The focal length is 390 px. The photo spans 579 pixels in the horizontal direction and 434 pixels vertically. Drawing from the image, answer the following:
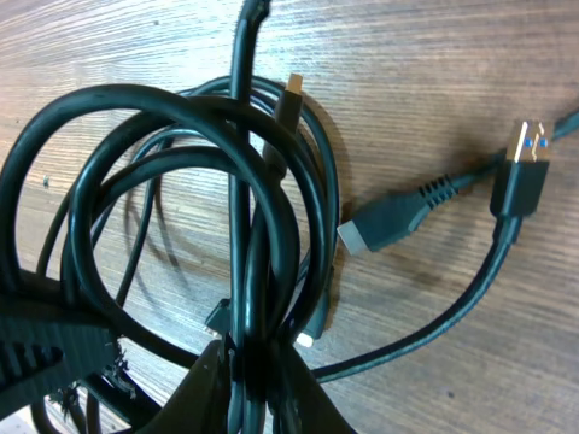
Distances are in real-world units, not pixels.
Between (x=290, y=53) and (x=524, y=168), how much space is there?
11.5 centimetres

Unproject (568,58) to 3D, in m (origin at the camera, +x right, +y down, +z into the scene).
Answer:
(0.095, -0.054, 0.142)

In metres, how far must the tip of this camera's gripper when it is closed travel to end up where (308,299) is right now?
0.02

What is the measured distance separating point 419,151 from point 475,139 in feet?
0.07

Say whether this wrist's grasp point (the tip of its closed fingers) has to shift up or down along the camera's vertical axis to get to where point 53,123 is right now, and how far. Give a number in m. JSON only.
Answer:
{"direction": "up", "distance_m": 0.057}

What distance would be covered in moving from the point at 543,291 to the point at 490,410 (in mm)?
56

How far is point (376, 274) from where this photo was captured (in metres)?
0.18

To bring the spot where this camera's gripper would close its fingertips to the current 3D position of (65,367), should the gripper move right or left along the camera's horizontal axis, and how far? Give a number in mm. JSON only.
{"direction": "left", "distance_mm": 57}

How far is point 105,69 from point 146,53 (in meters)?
0.04

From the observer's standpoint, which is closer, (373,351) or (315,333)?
(373,351)

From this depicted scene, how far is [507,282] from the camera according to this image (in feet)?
0.53

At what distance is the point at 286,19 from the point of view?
188 millimetres

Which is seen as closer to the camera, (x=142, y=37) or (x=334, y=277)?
(x=334, y=277)

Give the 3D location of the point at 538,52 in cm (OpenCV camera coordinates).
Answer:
(8.7, -5.8, 14.5)

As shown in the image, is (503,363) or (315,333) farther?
(315,333)

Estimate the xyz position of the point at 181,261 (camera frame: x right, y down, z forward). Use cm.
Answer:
(-6.9, 2.8, 24.5)

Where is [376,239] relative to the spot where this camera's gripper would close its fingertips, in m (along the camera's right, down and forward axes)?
(0.046, -0.025, 0.078)

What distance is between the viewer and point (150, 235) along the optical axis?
0.26 metres

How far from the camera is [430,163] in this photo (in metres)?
0.17

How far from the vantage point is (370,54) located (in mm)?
172

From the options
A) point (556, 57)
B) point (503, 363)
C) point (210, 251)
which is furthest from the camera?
point (210, 251)

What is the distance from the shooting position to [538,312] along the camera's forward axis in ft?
0.52

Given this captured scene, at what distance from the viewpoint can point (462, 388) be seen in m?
0.17

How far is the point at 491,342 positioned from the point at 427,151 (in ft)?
0.27

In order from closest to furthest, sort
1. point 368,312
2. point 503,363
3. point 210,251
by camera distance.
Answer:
point 503,363 < point 368,312 < point 210,251

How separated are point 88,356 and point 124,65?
0.20m

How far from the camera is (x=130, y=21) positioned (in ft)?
0.78
